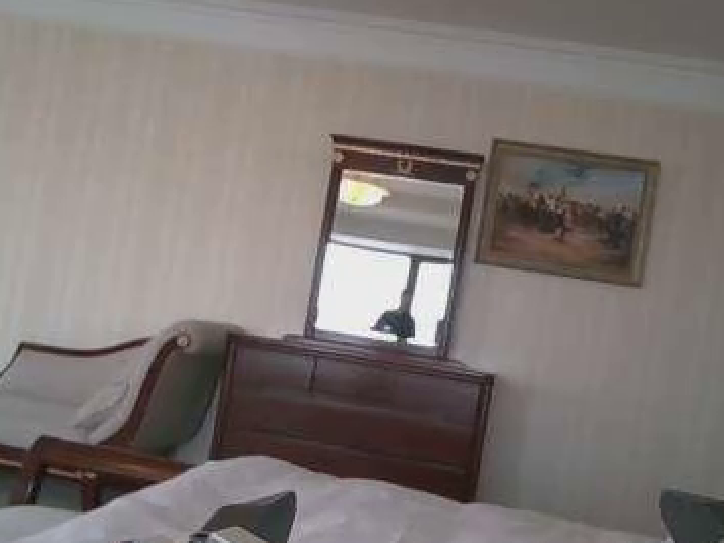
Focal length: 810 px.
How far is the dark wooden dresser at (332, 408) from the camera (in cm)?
333.2
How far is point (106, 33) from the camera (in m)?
3.841
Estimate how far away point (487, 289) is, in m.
3.696
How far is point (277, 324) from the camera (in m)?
3.744
